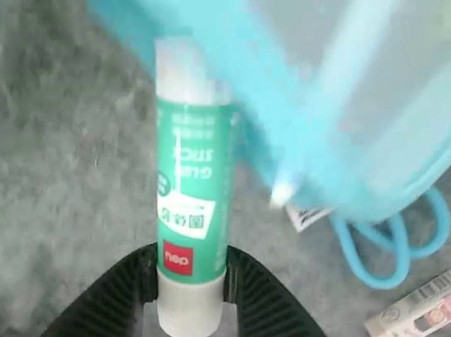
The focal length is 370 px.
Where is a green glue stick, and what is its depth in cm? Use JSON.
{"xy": [191, 189], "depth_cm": 10.2}
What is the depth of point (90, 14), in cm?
14.9
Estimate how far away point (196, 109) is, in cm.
9.2
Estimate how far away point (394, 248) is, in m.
0.195
